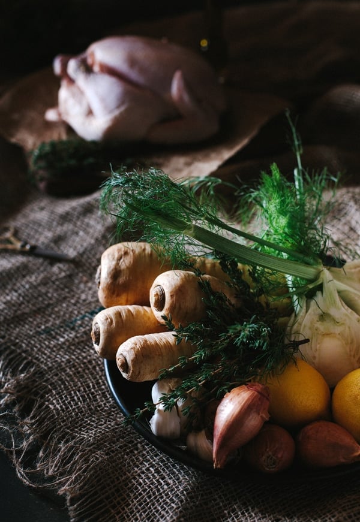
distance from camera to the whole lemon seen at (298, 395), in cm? Approximately 76.3 centimetres.
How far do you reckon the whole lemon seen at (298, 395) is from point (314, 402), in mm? Approximately 16 millimetres.
